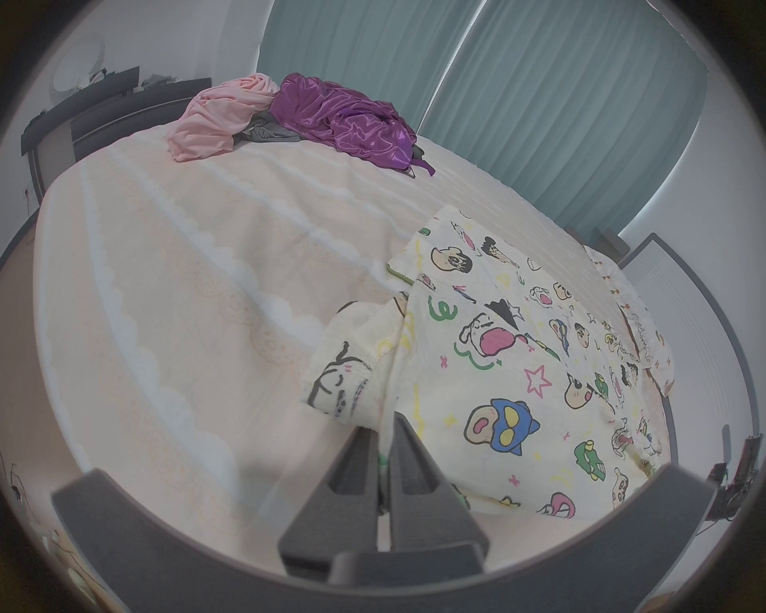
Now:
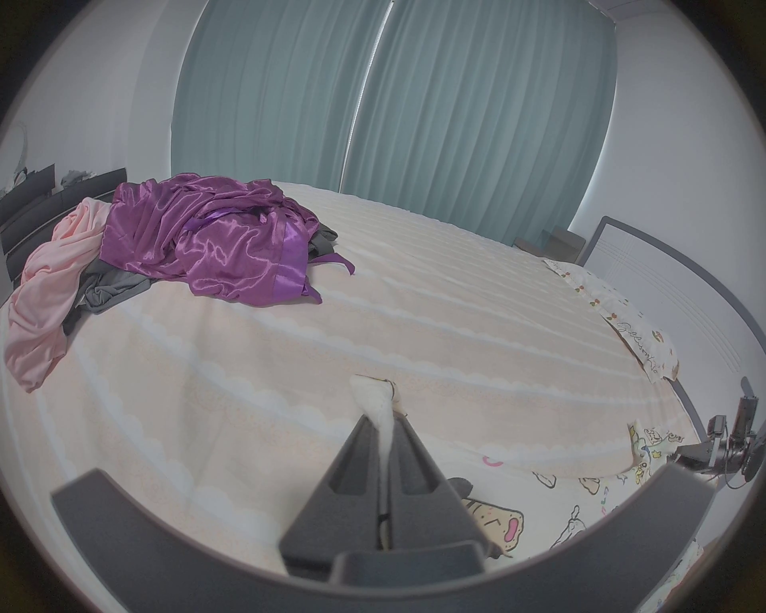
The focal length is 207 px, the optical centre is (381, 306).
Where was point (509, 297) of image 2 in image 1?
[537, 236]
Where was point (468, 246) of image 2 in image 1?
[518, 203]
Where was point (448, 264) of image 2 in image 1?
[497, 201]
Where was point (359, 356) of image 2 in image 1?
[436, 201]
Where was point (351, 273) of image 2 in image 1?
[431, 174]
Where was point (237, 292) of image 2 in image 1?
[369, 154]
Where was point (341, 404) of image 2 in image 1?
[426, 208]
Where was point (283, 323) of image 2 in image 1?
[395, 176]
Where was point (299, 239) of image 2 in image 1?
[407, 141]
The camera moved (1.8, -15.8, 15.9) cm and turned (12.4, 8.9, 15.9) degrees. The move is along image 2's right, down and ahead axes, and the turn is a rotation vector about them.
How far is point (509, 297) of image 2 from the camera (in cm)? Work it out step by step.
Same point in image 1: (537, 236)
Lens distortion: too large to triangulate
Depth ≈ 39.3 cm
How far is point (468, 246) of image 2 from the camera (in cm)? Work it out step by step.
Same point in image 1: (518, 203)
Lens distortion: too large to triangulate
Depth ≈ 67.0 cm
